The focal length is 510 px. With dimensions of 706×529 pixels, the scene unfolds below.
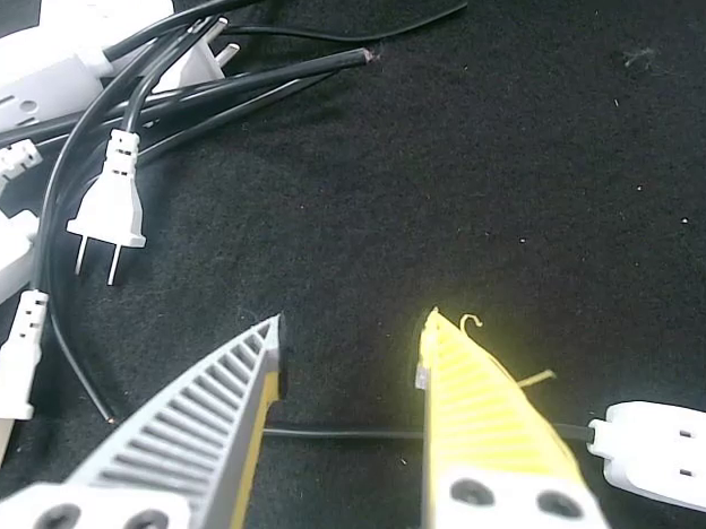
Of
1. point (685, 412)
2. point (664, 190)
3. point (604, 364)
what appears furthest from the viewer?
point (664, 190)

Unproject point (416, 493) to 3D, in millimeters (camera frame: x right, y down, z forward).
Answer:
(21, 75, 172)

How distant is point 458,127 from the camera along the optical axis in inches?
9.00

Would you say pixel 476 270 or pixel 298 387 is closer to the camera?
pixel 298 387

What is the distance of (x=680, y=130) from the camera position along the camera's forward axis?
0.798 ft

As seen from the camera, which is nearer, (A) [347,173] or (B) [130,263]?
(B) [130,263]

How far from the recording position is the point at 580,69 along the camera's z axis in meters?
0.25

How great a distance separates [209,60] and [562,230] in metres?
0.16

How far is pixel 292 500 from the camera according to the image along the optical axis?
166mm

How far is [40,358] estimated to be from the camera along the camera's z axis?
162mm

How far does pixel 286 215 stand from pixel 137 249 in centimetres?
5.7

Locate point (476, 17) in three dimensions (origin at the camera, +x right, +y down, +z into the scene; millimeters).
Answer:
(61, -122, 256)

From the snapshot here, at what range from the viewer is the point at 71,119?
186 mm

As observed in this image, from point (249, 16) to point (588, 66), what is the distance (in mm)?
164

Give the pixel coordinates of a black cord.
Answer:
[337,432]

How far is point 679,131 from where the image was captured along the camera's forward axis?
0.797 ft

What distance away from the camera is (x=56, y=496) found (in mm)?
70

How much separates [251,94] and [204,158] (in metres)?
0.03
